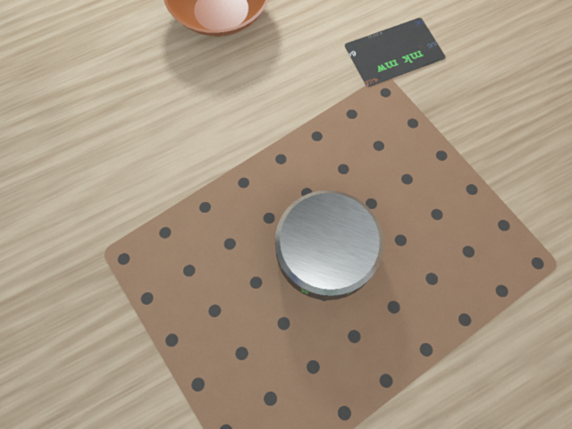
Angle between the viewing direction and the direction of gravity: 19 degrees
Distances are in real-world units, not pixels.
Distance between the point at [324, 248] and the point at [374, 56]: 21.2 cm
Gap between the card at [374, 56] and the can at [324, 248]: 12.5 cm
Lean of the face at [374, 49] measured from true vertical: 90 degrees
